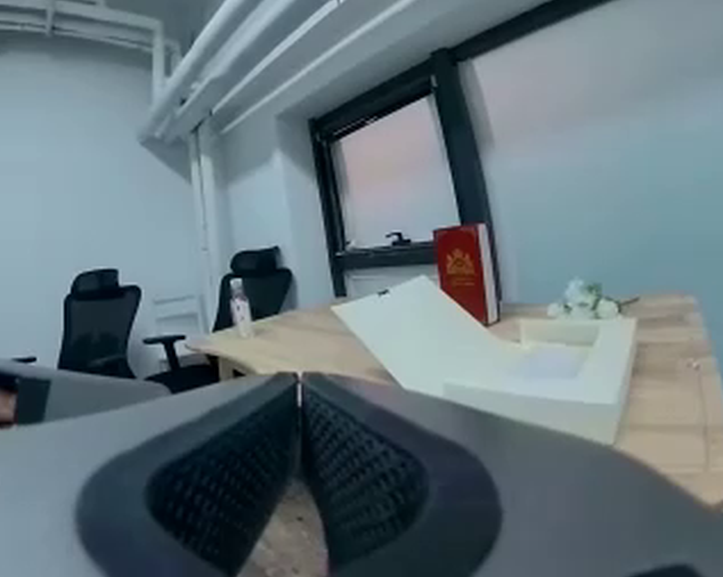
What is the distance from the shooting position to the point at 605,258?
122.1 centimetres

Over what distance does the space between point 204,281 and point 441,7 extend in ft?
7.06

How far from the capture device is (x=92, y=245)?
1876mm

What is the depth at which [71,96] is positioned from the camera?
64.02 inches

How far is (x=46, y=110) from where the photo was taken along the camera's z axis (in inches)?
59.75

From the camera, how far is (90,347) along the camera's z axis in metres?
1.56

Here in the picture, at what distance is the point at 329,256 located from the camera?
2057mm

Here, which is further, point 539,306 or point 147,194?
point 147,194

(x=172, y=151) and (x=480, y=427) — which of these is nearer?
(x=480, y=427)

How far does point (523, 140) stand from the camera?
1296 mm

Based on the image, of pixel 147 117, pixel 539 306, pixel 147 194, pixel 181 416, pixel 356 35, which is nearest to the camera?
pixel 181 416

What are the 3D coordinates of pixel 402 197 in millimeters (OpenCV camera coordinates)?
(218, -457, 1731)

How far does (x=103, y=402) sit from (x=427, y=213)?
65.07 inches

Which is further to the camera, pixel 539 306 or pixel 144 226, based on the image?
pixel 144 226

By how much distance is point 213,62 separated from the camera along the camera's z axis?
159.5 cm

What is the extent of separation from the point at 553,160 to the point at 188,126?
2179 mm

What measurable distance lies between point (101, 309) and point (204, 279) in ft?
2.46

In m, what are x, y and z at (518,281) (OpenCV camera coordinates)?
(0.673, -0.011, 1.474)

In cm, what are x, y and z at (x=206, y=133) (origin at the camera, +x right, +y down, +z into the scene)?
(-104.4, -102.9, 200.5)

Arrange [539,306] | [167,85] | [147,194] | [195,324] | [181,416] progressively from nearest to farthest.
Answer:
1. [181,416]
2. [539,306]
3. [167,85]
4. [147,194]
5. [195,324]

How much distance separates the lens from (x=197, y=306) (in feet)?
8.02

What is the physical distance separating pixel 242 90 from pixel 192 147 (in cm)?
64.5

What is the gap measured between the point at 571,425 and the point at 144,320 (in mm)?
2491
